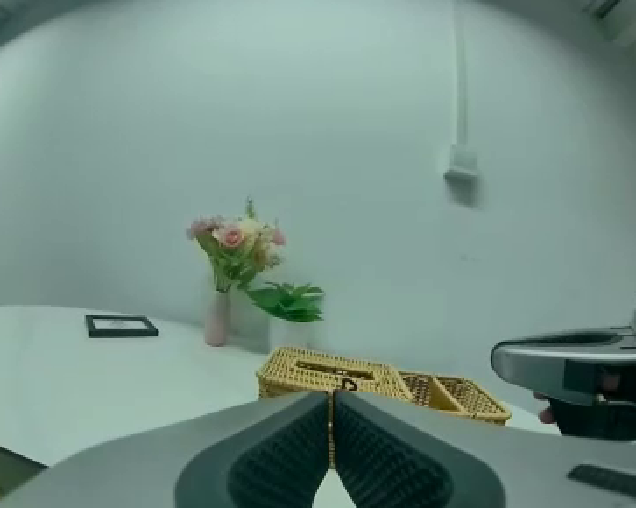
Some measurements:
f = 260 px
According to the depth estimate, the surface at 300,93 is 0.761 meters from the camera.
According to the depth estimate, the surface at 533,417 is 0.395 meters from the camera.
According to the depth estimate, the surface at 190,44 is 0.804 meters from the camera.
